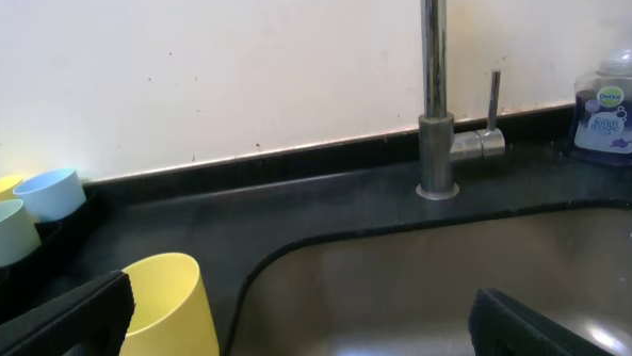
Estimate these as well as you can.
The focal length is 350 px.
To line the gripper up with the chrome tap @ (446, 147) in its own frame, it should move 158 millimeters right and 82 millimeters down.
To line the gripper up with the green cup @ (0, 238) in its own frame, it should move 340 millimeters left and 167 millimeters down.
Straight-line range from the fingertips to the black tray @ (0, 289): 408 millimeters.
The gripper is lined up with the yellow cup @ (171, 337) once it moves 82 millimeters left and 114 millimeters down.
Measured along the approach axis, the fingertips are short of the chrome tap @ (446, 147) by 296 millimeters.
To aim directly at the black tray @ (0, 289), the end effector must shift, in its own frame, down.
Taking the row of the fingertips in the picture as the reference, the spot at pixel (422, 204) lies above it.
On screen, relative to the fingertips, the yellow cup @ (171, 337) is lower.
